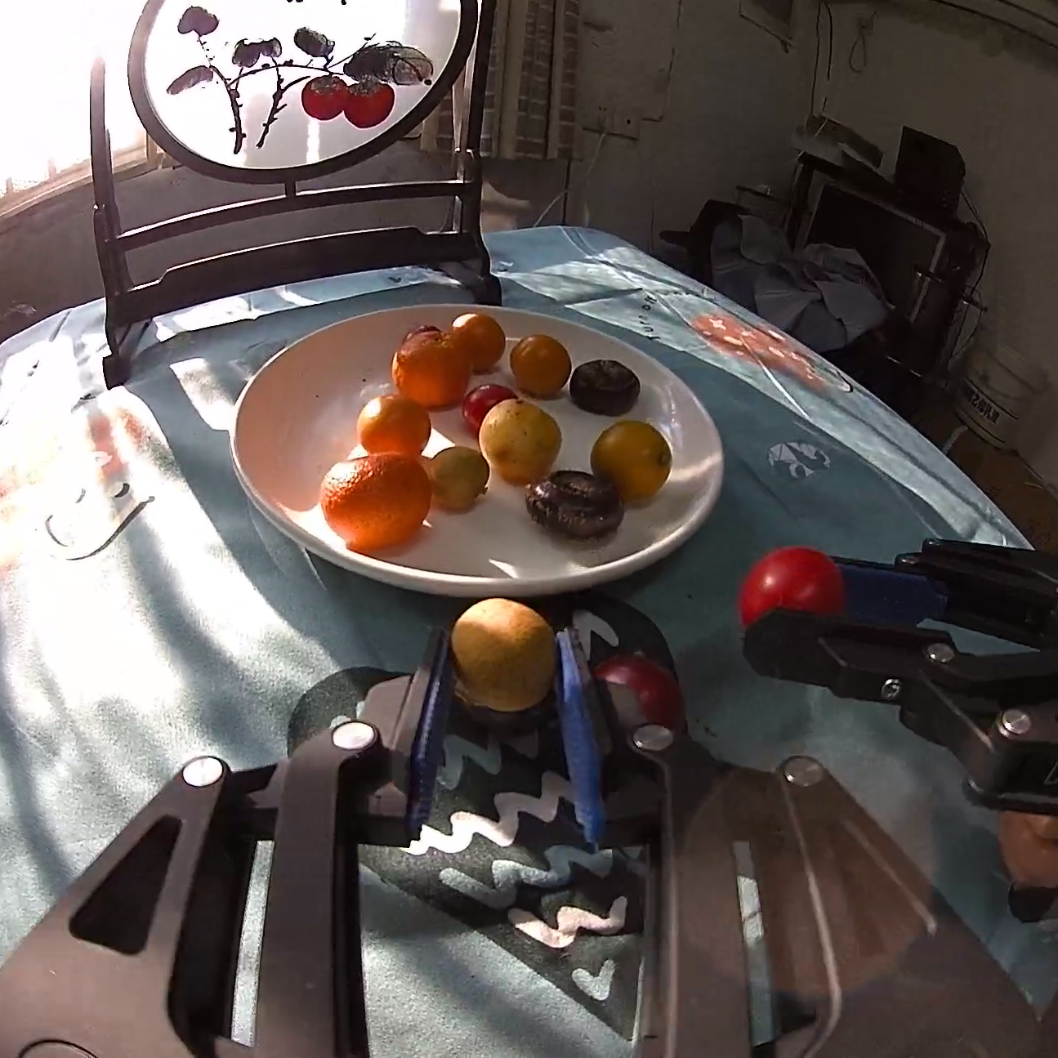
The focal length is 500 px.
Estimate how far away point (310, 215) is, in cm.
83.5
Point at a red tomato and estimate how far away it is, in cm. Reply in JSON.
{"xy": [802, 580], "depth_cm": 10.9}
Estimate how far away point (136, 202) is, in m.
0.638
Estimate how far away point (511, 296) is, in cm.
45.0
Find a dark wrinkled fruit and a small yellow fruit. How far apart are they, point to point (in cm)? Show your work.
Dark wrinkled fruit: at (603, 388), depth ≈ 29.1 cm
Small yellow fruit: at (502, 646), depth ≈ 11.0 cm
Gap across the image ≈ 12.1 cm
Depth gap = 29.1 - 11.0 = 18.1 cm
Total distance = sqrt(gap across the image^2 + depth gap^2) = sqrt(12.1^2 + 18.1^2) = 21.8 cm
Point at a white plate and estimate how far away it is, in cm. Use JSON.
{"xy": [294, 417], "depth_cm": 26.2}
